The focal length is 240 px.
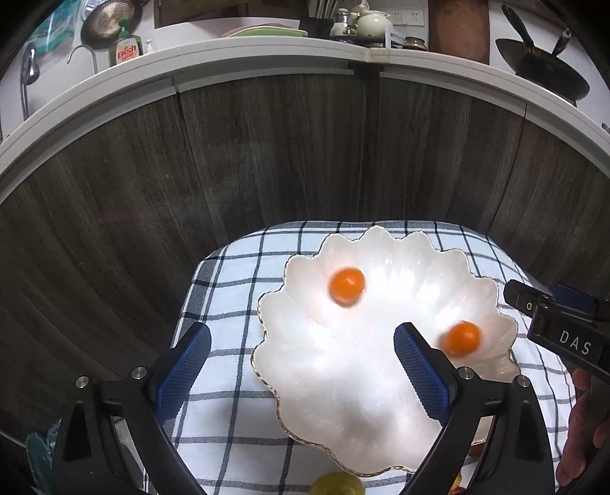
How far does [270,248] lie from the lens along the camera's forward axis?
0.38m

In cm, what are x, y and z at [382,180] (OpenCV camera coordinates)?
(21.8, -21.4, 58.2)

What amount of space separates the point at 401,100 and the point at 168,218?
21.28 inches

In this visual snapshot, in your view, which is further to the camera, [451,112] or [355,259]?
[451,112]

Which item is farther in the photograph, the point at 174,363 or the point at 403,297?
the point at 403,297

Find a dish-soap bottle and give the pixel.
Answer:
(128, 51)

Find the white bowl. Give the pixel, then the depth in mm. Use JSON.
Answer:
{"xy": [381, 381], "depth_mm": 215}

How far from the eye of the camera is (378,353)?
238mm

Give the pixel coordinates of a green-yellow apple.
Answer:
[337,484]

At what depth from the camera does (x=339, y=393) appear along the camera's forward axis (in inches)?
8.21

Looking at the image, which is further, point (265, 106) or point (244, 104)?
point (265, 106)

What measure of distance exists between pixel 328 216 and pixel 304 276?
39.6 centimetres

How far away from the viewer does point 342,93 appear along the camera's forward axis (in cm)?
42.9

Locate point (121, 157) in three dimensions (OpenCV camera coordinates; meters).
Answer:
(-0.256, -0.144, 0.235)

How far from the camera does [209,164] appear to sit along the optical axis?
13.50 inches

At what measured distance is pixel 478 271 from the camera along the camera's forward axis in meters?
0.31

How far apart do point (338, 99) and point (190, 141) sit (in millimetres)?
337

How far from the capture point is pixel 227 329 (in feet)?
0.90

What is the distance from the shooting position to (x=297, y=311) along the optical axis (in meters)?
0.26

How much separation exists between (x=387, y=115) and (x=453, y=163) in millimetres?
195
